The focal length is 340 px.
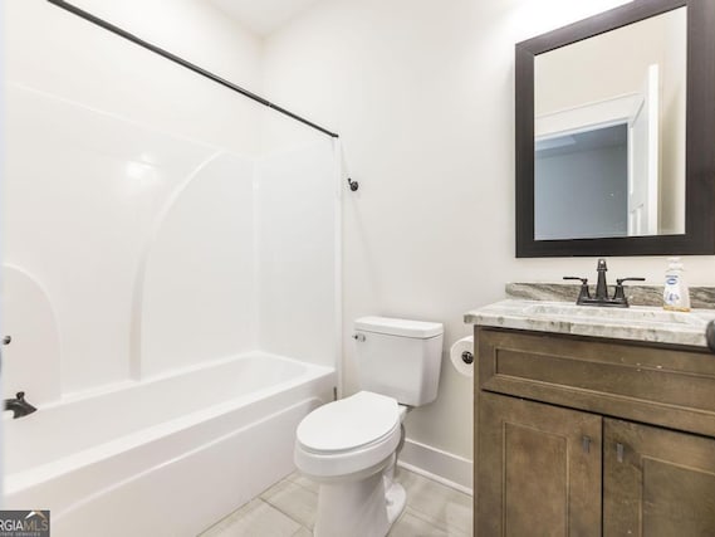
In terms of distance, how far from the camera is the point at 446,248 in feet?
5.67

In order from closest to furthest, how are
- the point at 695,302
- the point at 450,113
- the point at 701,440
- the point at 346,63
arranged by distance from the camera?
the point at 701,440 → the point at 695,302 → the point at 450,113 → the point at 346,63

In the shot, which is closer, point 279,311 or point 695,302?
point 695,302

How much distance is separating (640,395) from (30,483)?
5.89ft

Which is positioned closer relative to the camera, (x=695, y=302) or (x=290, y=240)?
(x=695, y=302)

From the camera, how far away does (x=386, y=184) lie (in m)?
1.95

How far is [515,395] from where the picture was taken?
1.04m

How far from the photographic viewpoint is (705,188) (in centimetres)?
113

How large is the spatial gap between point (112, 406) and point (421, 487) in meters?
1.66

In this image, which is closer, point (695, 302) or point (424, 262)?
point (695, 302)

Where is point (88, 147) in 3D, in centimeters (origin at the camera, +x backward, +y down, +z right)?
(-184, -62, -139)

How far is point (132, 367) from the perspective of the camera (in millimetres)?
2006

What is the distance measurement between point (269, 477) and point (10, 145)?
1.95 metres

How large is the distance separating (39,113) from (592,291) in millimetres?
2575

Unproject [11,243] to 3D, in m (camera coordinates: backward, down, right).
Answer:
(-1.64, -0.11, -1.57)

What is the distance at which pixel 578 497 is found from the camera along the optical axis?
3.06ft

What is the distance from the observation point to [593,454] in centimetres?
91

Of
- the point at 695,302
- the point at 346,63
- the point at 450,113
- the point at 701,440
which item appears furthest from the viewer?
the point at 346,63

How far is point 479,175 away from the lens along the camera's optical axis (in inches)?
63.8

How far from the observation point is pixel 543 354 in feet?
3.26

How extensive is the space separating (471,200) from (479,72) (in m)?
0.61

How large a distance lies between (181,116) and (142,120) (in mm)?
250

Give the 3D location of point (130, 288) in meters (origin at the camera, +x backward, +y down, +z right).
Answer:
(-2.02, 0.11, -1.29)
